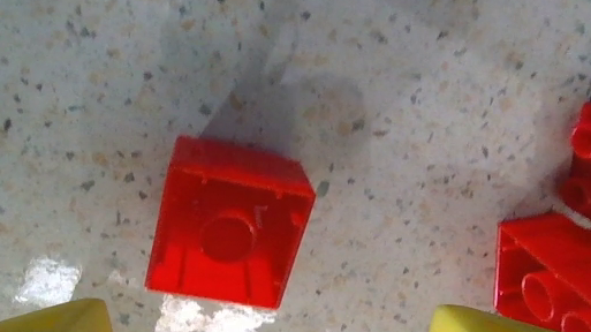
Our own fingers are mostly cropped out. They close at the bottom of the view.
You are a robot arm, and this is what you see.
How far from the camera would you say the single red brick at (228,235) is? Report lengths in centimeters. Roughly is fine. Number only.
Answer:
10
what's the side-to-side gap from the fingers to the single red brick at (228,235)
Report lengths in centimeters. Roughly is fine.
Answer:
left: 1
